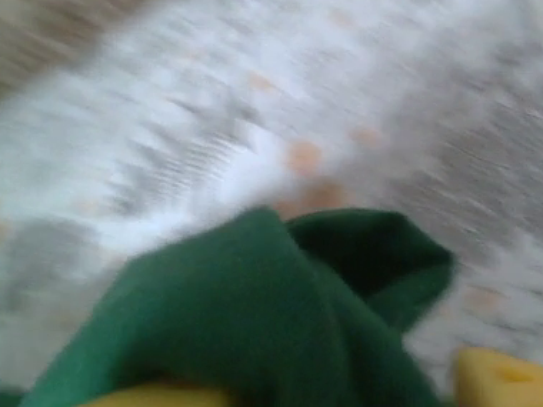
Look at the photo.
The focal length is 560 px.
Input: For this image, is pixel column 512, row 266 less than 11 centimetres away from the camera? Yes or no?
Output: No
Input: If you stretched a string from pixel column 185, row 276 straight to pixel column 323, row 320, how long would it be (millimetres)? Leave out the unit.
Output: 24
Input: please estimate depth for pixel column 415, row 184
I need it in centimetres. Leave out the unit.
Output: 32.1
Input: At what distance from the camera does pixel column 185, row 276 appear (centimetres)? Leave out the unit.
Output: 9.7
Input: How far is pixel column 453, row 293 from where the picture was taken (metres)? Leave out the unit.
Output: 0.289
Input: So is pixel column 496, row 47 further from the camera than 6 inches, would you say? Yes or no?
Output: Yes
